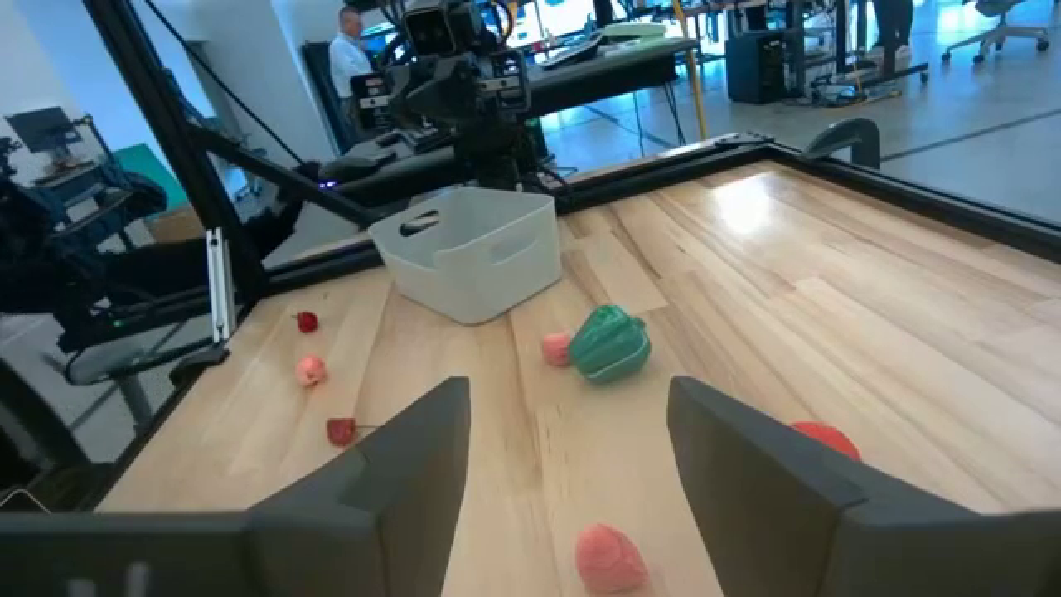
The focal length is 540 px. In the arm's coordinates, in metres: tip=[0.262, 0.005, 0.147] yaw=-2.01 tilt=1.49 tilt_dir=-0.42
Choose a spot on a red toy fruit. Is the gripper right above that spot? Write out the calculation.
Red toy fruit: pixel (340, 425)
Spot straight below the gripper: below the image
Gap right in the image ≈ -0.192 m
Gap up in the image ≈ 0.228 m
Image right, in the arm's axes = (cos(yaw), sin(yaw)) = (cos(-2.01), sin(-2.01)) = (-0.425, -0.905)
Image up, in the arm's axes = (-sin(yaw), cos(yaw)) = (0.905, -0.425)
Move = gap right · image right + gap up · image up = -0.192 · (-0.425, -0.905) + 0.228 · (0.905, -0.425) = (0.288, 0.077) m
Goal = tip + move = (0.262, 0.005) + (0.288, 0.077) = (0.550, 0.082) m
Distance to move = √(0.288² + 0.077²) = 0.298 m
Lined up (within 0.02 m)? 0.298 ≥ 0.02, so no
